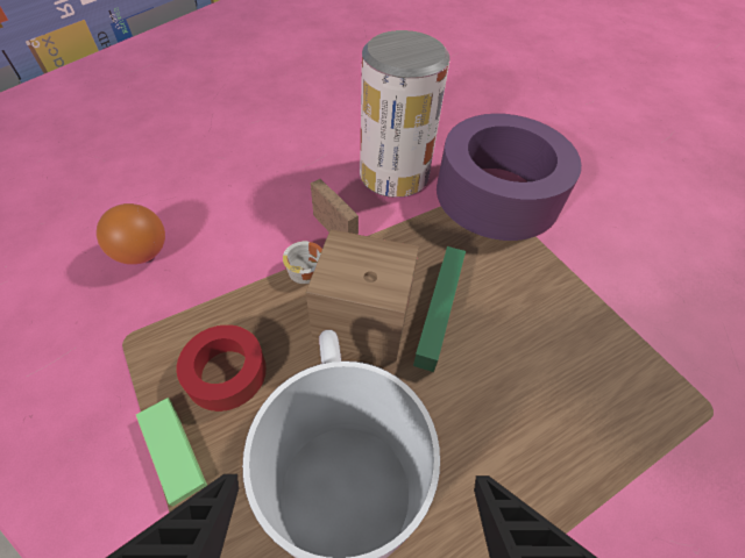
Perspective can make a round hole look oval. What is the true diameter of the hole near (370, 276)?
0.9 cm
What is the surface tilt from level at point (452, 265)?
0°
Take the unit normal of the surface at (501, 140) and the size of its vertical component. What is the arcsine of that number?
0°
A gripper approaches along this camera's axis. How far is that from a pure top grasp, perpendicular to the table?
37°
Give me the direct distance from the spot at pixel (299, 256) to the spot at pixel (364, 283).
10.4 cm
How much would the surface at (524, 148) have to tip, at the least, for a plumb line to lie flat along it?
0°
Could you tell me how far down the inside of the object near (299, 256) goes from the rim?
1.2 cm
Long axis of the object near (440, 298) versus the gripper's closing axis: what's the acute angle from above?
72°
